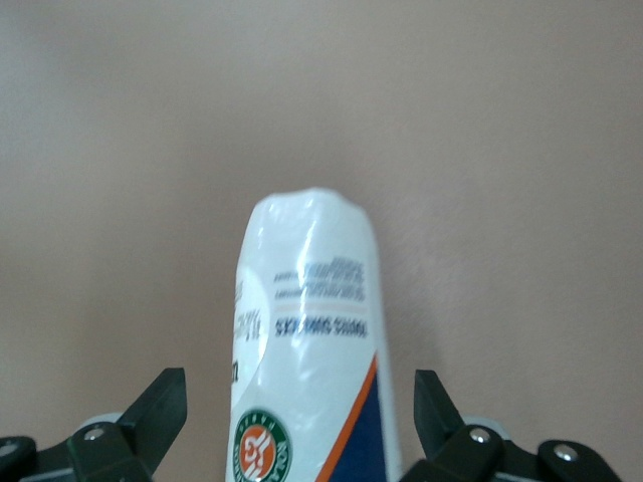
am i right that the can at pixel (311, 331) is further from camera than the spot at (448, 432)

Yep

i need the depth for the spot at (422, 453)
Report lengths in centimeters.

Somewhere near 19.8 centimeters.

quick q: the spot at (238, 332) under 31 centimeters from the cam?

Yep

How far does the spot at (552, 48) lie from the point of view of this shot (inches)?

Somewhere near 11.5 inches.

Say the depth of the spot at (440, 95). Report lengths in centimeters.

Roughly 29.4 centimeters from the viewpoint.

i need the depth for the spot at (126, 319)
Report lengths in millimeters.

Maybe 266 millimeters.

